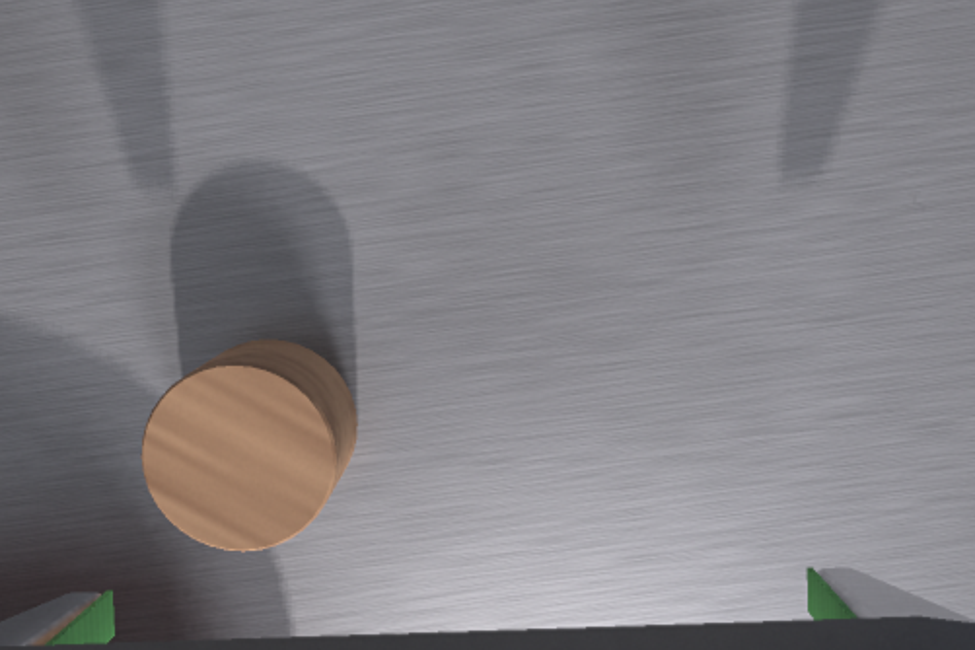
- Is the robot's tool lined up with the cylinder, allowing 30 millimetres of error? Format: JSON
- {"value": false}
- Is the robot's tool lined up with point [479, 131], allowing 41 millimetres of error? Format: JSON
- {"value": false}
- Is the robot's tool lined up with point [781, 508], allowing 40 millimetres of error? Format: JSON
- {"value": false}
